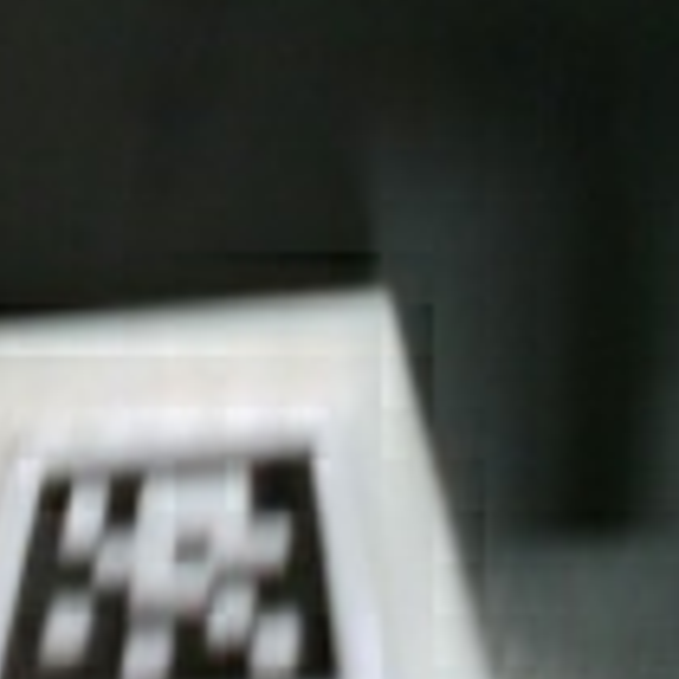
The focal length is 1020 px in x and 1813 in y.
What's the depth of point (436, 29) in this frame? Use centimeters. 9.1 centimeters or so.
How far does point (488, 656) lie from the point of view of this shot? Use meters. Around 0.106 meters.
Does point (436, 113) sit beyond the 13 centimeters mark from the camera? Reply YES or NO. NO.
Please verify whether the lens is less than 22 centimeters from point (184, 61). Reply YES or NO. YES.
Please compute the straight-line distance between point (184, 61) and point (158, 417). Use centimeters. Roughly 2.0 centimeters in a straight line.
